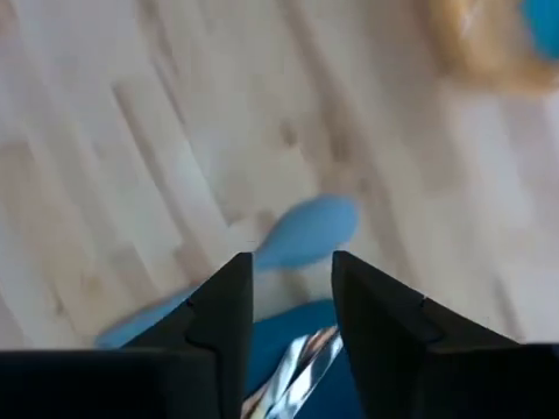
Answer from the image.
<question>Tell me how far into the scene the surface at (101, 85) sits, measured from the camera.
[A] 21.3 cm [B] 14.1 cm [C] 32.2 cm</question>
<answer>C</answer>
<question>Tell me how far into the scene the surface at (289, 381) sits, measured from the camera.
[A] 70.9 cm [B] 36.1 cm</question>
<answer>B</answer>
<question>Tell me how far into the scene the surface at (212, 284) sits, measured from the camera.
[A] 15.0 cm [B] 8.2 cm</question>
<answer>B</answer>
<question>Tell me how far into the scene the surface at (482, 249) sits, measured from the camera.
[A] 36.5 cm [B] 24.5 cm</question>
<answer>A</answer>
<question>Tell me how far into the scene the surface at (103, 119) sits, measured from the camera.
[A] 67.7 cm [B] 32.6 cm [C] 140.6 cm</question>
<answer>B</answer>
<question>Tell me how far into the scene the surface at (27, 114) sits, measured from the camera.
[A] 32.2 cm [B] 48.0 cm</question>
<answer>A</answer>
